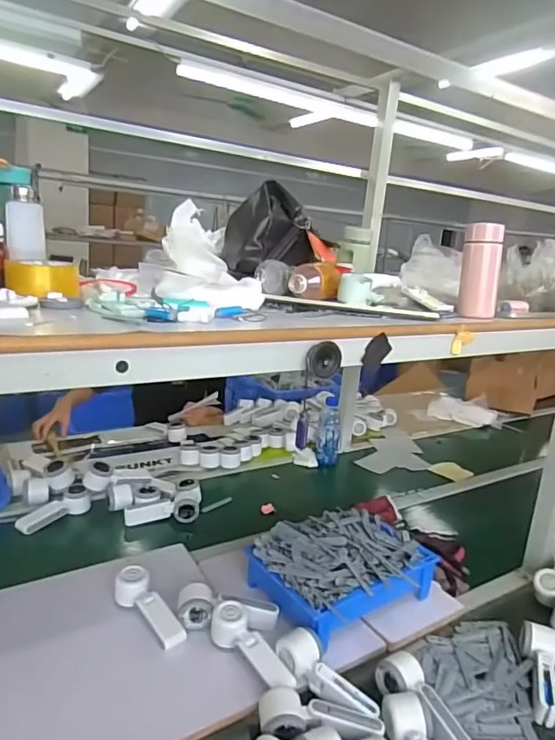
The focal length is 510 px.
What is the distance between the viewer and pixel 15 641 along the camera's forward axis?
2.623ft

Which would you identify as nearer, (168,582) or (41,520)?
(168,582)

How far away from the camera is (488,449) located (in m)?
2.019

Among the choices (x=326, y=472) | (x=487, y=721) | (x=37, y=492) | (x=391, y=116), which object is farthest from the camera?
(x=326, y=472)

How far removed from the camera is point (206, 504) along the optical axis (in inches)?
48.59

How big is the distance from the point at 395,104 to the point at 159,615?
50.60 inches

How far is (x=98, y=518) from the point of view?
3.898ft

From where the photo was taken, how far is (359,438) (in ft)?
5.405

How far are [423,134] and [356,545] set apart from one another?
1.432 m

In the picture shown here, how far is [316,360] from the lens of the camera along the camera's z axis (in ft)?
2.082

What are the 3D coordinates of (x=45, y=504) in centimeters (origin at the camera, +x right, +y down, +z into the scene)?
(-52.8, 30.5, 114.8)

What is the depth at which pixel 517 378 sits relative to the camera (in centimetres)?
195.2

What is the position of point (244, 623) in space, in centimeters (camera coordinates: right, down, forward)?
(-5.2, 39.3, 78.5)

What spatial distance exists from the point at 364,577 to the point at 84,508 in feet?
2.178

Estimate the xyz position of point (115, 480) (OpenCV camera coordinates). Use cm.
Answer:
(-37.6, 25.8, 117.7)

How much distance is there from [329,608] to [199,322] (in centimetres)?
48.4

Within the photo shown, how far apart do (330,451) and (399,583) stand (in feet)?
2.038

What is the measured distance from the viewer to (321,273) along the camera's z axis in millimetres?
869

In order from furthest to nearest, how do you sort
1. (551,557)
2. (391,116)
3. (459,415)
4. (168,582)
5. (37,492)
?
(459,415) → (391,116) → (37,492) → (551,557) → (168,582)

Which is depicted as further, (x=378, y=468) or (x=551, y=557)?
(x=378, y=468)

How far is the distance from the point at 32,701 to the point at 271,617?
38.5 centimetres

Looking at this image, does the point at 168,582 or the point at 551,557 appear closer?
the point at 168,582

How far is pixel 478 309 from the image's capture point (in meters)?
0.878
